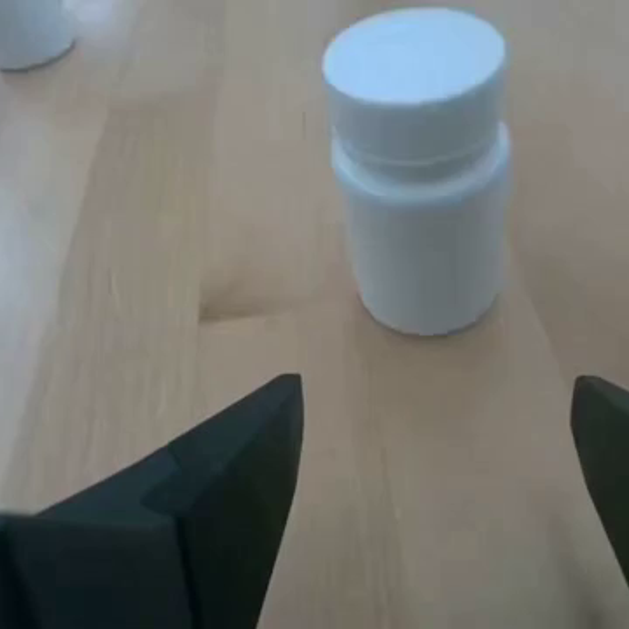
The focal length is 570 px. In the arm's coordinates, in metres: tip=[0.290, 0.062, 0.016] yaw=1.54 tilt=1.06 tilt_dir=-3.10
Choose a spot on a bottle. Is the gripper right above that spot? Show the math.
Bottle: at (413, 63)
Going straight down, the gripper lands at: (452, 481)
Offset right in the image ≈ -0.001 m
Offset up in the image ≈ 0.055 m
Image right, in the arm's axes = (cos(yaw), sin(yaw)) = (cos(1.54), sin(1.54)) = (0.031, 1.000)
Image up, in the arm's axes = (-sin(yaw), cos(yaw)) = (-1.000, 0.031)
Move = offset right × image right + offset up × image up = -0.001 × (0.031, 1.000) + 0.055 × (-1.000, 0.031) = (-0.055, 0.001) m
New position = tip + move = (0.290, 0.062) + (-0.055, 0.001) = (0.235, 0.063) m
Distance to move = √((-0.055)² + 0.001²) = 0.055 m
Lined up (within 0.02 m)? 0.055 ≥ 0.02, so no
